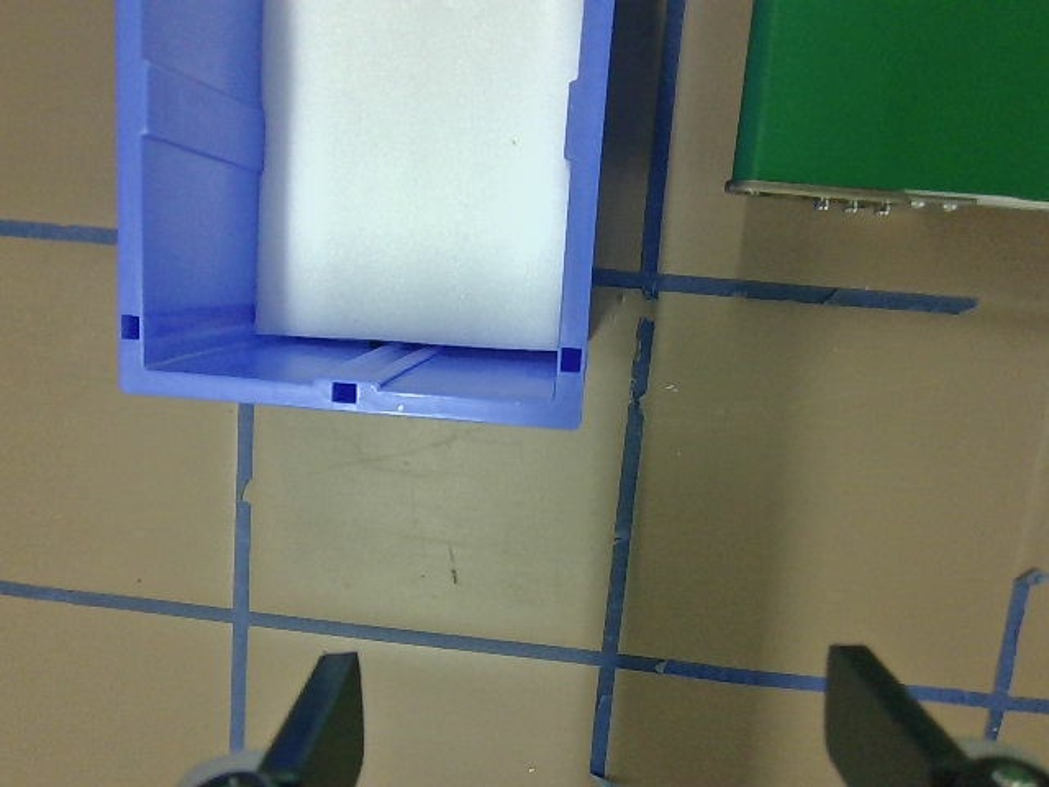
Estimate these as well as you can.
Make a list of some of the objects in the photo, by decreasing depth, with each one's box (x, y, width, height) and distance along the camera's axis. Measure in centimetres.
1. white foam sheet: [257, 0, 327, 349], 41.0 cm
2. green metal box: [728, 0, 321, 212], 35.1 cm
3. blue plastic bin: [118, 0, 497, 428], 34.7 cm

